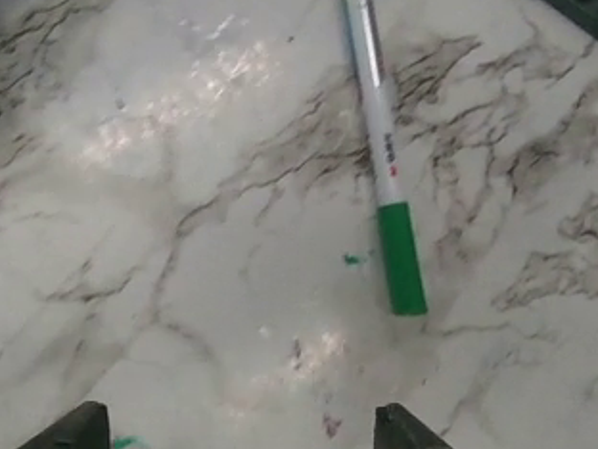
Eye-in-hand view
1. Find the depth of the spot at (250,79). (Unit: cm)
26.5 centimeters
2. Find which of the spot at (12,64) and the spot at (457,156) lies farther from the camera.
the spot at (457,156)
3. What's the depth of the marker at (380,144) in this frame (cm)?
26.9 centimeters
